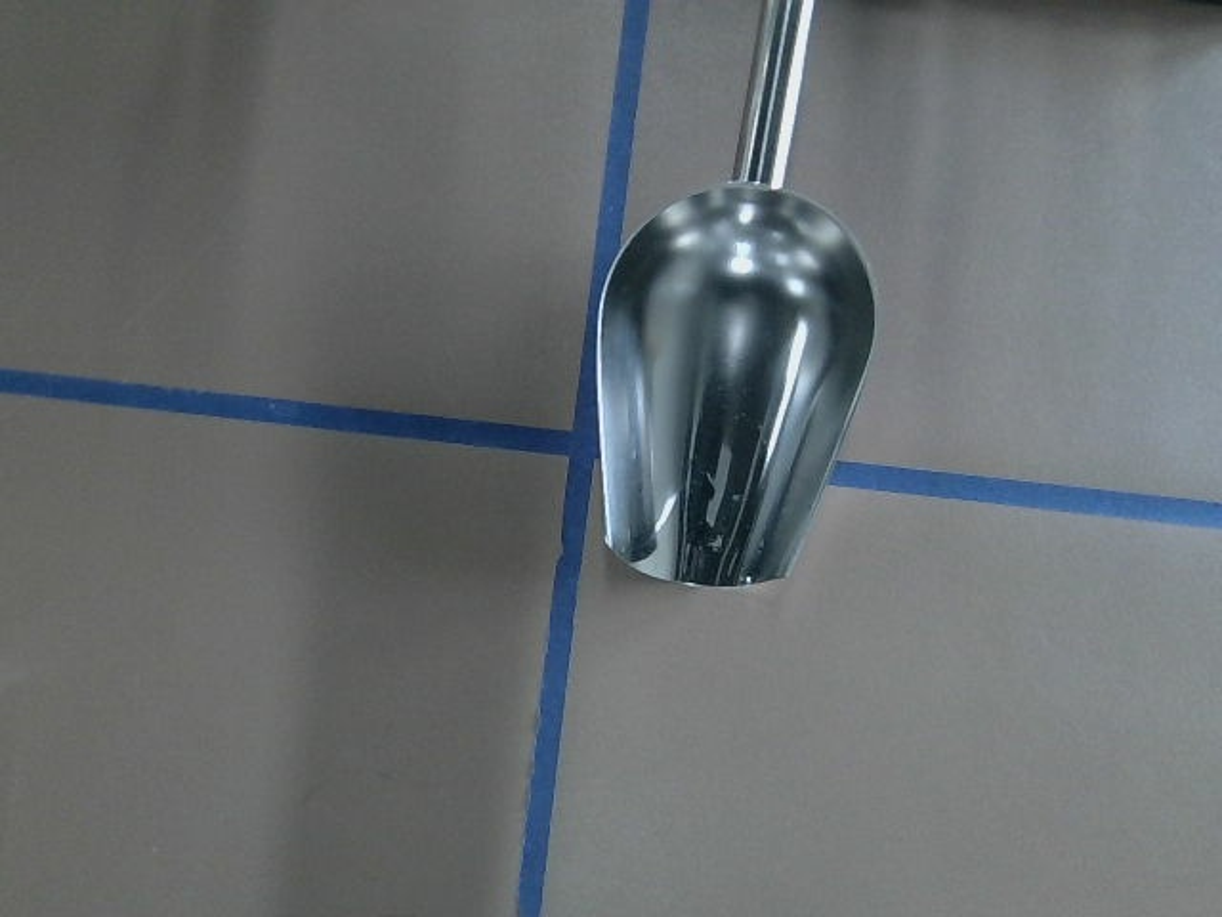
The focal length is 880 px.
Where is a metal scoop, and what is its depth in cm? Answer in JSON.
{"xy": [736, 411], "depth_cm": 31.6}
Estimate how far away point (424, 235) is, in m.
0.36
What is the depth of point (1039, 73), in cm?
35.1
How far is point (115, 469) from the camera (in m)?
0.36
